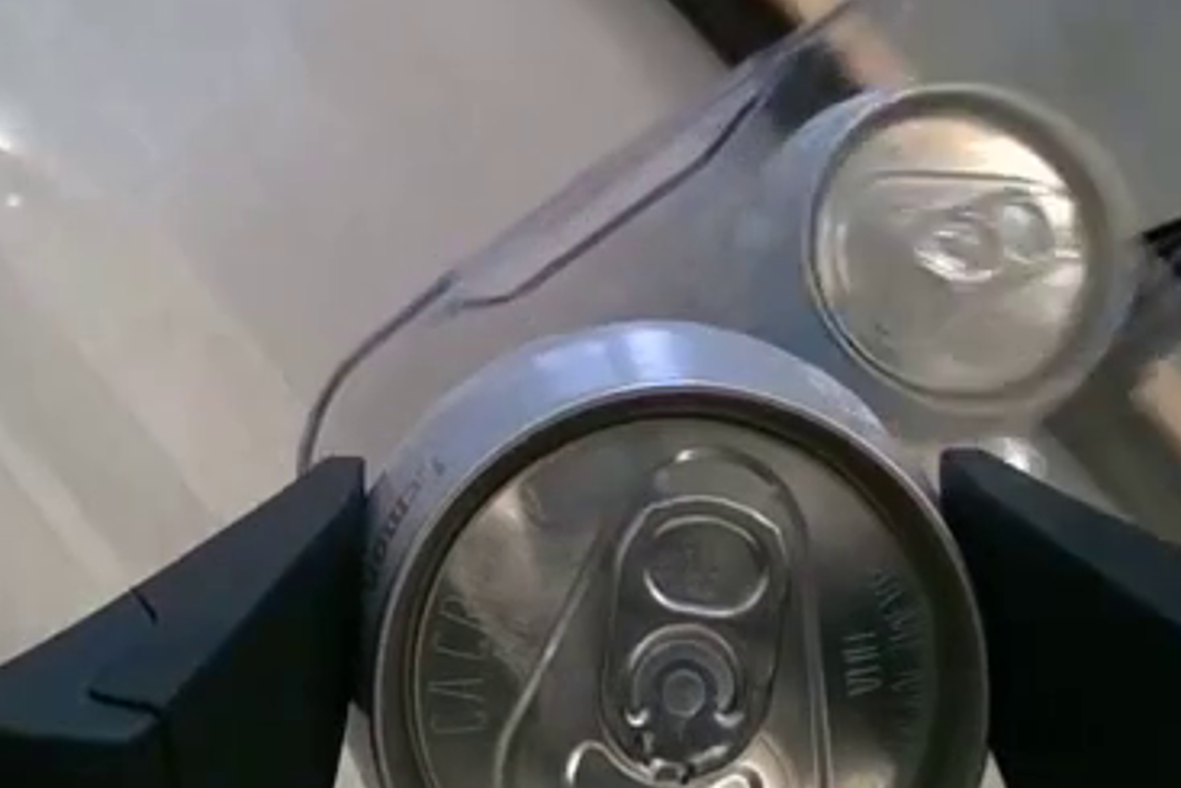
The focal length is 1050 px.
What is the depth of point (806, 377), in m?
0.098
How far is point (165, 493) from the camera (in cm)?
28.1
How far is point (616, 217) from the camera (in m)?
0.301
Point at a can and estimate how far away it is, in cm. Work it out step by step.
Location: (674, 718)
Opposite edges: (368, 611), (973, 611)
Size in the image = 973 − 368 = 605 px
Physical size ≈ 5.2 cm
Distance from the camera = focal length × physical size ÷ size in the image = 1050 × 5.2 ÷ 605 = 9.0 cm
